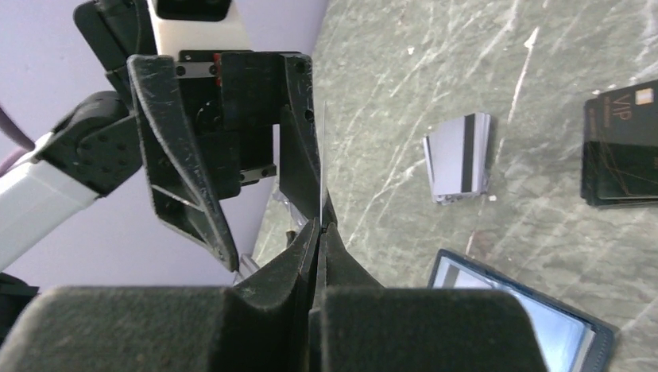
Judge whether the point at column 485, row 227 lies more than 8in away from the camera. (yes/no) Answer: Yes
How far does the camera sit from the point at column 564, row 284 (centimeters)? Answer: Around 27cm
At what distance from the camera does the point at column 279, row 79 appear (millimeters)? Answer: Around 234mm
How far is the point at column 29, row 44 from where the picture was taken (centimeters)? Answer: Around 55cm
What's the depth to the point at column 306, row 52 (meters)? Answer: Around 0.79m
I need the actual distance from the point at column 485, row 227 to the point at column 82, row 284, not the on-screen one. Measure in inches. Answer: Around 28in
